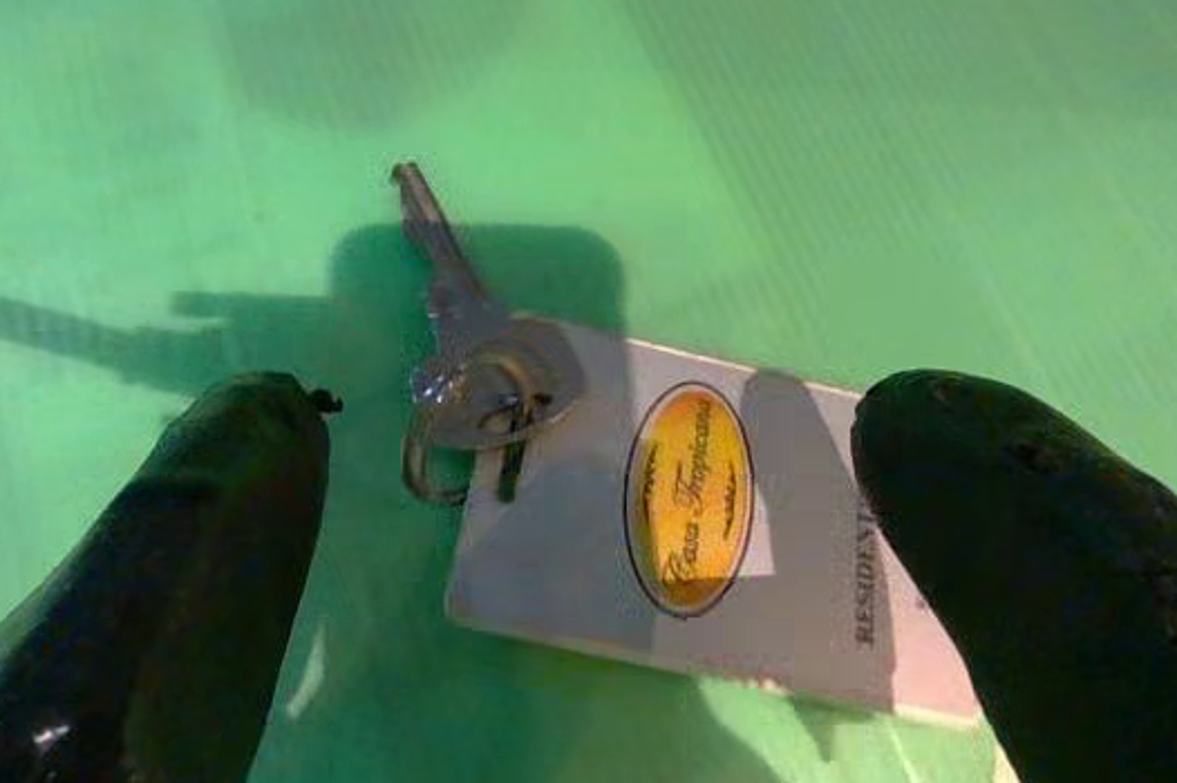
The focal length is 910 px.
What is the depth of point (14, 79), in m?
0.140
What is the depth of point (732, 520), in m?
0.126
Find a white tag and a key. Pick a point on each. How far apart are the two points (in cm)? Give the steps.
White tag: at (721, 526), depth ≈ 12.5 cm
Key: at (457, 312), depth ≈ 13.4 cm
Gap across the image ≈ 4.8 cm
Depth gap = 13.4 - 12.5 = 0.9 cm
Straight-line distance = √(gap across the image² + depth gap²) = √(4.8² + 0.9²) = 4.9 cm
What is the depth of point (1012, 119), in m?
0.169
